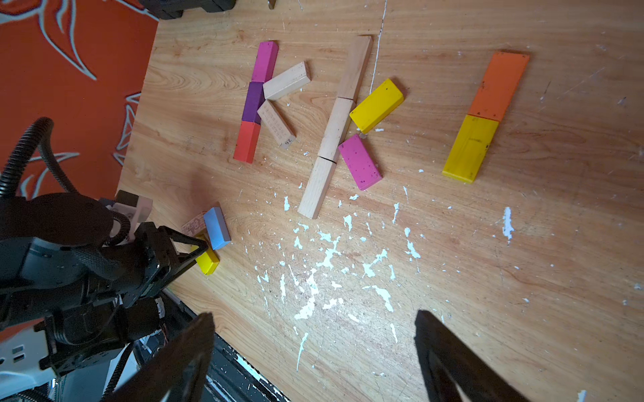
(1) If x increases rightward in the image, is the image x of the orange block located at (506, 67) minus the image x of the magenta block located at (365, 173) negative or positive?
Solution: positive
(2) If a spotlight sweeping sideways lit the magenta block located at (365, 173) first and then the orange block located at (506, 67), which way was it moving, left or right?
Solution: right
